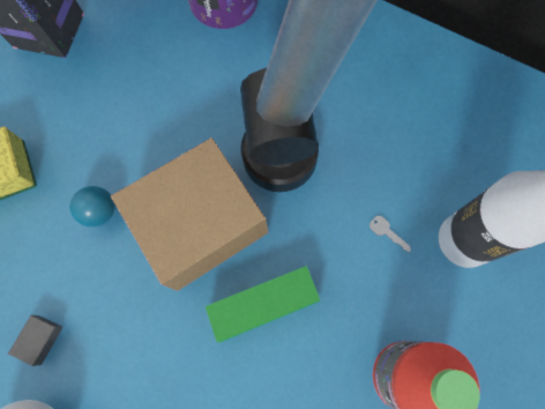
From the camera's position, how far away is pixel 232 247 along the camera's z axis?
46.2cm

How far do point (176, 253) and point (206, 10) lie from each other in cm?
29.1

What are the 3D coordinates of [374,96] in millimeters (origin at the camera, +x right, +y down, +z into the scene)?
(122, -129, 541)

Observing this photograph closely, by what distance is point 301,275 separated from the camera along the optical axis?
457mm

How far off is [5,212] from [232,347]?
0.28 meters

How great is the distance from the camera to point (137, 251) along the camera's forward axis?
0.50m

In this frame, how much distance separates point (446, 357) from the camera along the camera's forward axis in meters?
0.35

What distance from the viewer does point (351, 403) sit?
0.45 m

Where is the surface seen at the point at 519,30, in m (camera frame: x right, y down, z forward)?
(0.344, -0.243, 0.617)

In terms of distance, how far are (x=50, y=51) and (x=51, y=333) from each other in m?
0.32

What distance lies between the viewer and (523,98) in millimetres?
534

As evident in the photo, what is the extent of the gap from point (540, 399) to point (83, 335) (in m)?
0.46

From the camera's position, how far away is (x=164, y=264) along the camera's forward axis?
1.405ft

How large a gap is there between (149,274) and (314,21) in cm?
32.6

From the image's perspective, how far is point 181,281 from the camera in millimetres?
459

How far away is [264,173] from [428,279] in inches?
8.07

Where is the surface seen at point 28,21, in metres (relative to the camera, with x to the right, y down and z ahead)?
(-0.259, -0.195, 0.503)

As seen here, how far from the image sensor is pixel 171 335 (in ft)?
1.56
